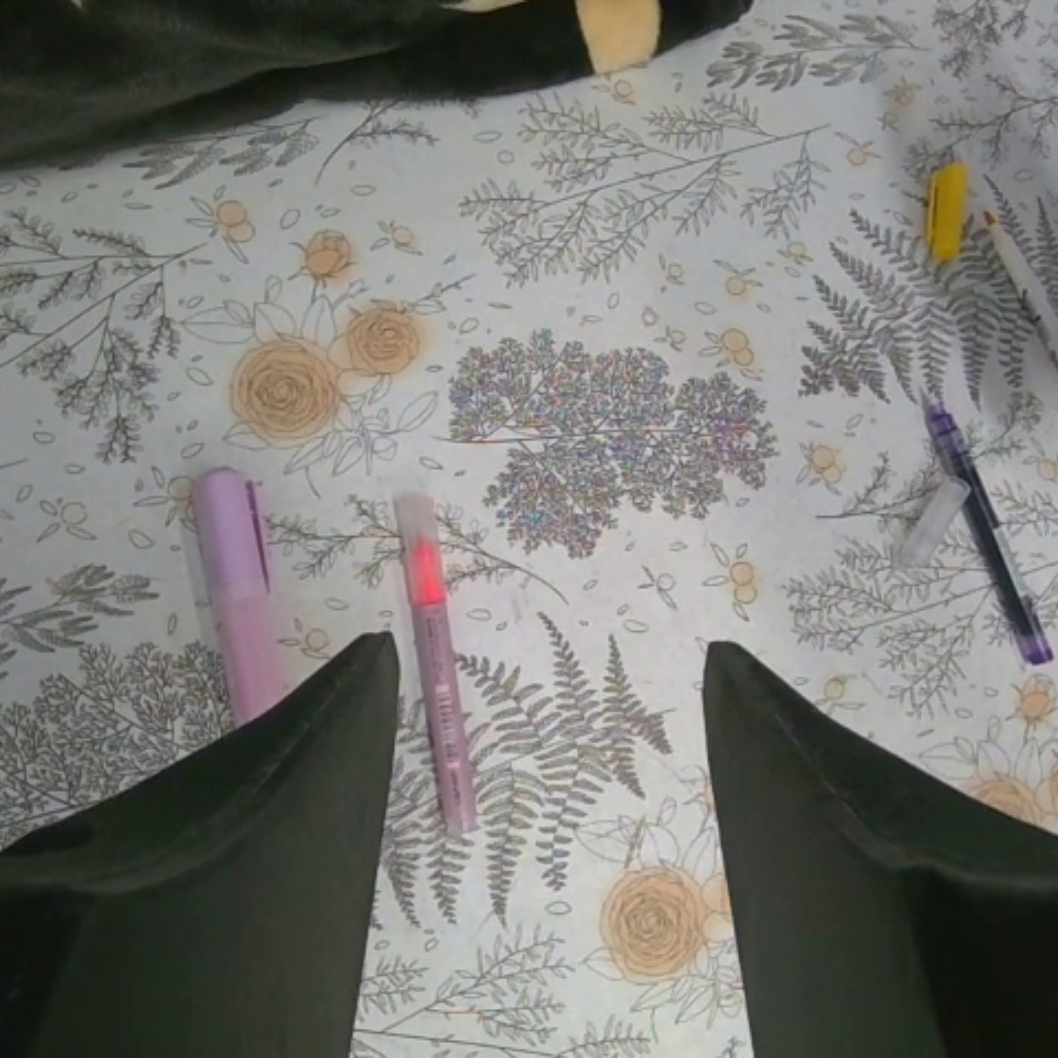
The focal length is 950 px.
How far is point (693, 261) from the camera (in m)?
0.39
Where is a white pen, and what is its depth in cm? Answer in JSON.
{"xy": [1010, 263], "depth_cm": 41.7}
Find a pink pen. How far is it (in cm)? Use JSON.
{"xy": [413, 508], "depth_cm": 34.6}
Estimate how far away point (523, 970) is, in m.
0.33
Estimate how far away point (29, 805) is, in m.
0.31
